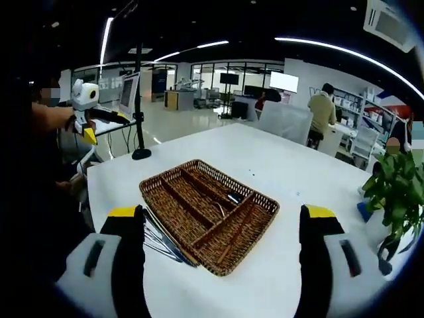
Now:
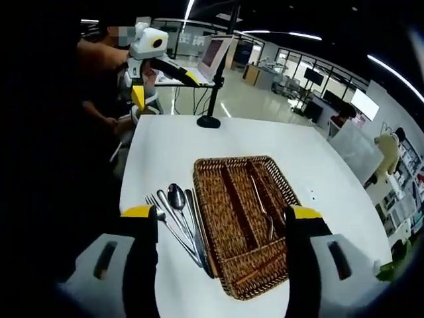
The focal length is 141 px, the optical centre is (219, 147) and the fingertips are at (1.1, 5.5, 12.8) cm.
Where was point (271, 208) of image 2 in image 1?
[216, 196]
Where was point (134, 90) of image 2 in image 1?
[87, 132]
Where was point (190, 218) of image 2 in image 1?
[154, 228]
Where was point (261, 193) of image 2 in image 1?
[202, 188]
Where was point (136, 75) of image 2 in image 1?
[83, 121]
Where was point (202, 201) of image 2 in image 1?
[157, 212]
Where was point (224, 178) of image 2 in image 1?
[167, 189]
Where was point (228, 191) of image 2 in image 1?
[174, 198]
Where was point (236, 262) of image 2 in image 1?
[207, 246]
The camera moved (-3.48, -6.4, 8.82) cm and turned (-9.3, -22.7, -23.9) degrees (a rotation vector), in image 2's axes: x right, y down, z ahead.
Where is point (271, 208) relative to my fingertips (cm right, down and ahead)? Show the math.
Same point in image 1: (216, 196)
Lens distortion: too large to triangulate
Estimated depth ≈ 32.3 cm
Right of the camera ≈ 13.7 cm
Down from the camera ≈ 15.8 cm
Offset = (right, down, depth) - fingertips = (13.7, 15.8, 32.3) - (1.1, 5.5, 12.8) = (12.6, 10.3, 19.5) cm
Between the fingers? no
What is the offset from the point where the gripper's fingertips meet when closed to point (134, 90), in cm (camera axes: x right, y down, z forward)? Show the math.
Same point in image 1: (87, 132)
Lens distortion: too large to triangulate
Estimated depth ≈ 19.2 cm
Right of the camera ≈ -14.3 cm
Down from the camera ≈ -9.7 cm
Offset = (right, down, depth) - fingertips = (-14.3, -9.7, 19.2) - (1.1, 5.5, 12.8) = (-15.4, -15.2, 6.4) cm
Between the fingers? no
